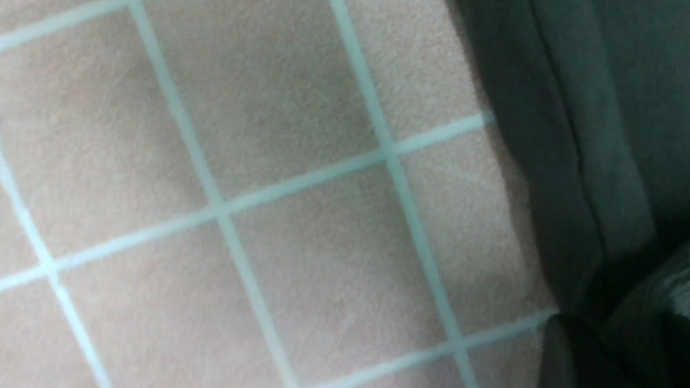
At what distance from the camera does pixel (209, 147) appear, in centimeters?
The camera is 14.1 cm from pixel (209, 147).
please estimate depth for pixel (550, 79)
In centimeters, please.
Depth: 13.1 cm.
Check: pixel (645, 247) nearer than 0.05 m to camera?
No.
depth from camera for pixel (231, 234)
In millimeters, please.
Looks like 143 mm.
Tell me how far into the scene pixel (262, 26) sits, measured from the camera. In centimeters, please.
The camera is 13.7 cm from pixel (262, 26).
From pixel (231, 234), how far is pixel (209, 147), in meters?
roughly 0.020 m
